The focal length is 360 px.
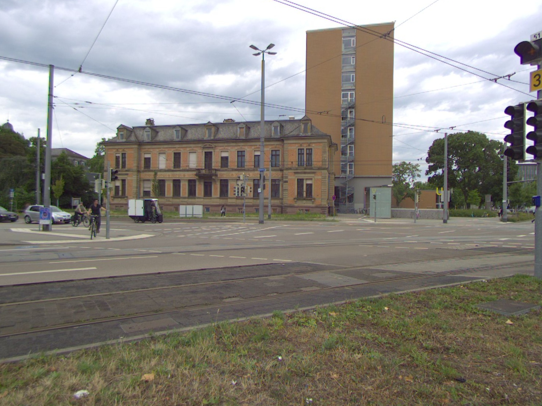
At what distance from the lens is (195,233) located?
18.5m

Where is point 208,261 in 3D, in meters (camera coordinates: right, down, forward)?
(-1.58, 1.43, 9.10)

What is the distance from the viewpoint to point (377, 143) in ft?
250

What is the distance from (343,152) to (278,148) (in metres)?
28.1

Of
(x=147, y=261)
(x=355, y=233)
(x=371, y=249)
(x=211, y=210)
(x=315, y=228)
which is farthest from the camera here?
(x=211, y=210)

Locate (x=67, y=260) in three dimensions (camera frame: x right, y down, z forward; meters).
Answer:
(-5.30, 1.43, 9.18)

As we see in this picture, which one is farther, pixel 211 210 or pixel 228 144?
pixel 228 144

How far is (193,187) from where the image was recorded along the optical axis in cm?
5959

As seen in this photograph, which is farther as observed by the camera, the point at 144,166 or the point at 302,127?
the point at 302,127

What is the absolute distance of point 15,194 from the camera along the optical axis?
54.0 m

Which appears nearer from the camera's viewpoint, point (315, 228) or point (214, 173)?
point (315, 228)

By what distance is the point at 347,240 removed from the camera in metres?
15.7

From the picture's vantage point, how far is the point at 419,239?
17176 mm

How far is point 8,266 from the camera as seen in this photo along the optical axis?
787 cm

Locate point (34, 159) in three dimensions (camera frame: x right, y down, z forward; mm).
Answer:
(-38267, -6735, 56501)

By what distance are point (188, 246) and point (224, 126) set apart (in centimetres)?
4614

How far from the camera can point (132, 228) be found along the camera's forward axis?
69.6ft

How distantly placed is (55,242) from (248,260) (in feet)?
28.8

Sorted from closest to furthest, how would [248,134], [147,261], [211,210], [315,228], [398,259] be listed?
[147,261] → [398,259] → [315,228] → [211,210] → [248,134]

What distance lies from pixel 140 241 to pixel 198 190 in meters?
41.5

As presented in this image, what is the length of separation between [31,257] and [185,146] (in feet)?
156

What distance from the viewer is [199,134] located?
55825 millimetres

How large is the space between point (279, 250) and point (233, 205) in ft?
140
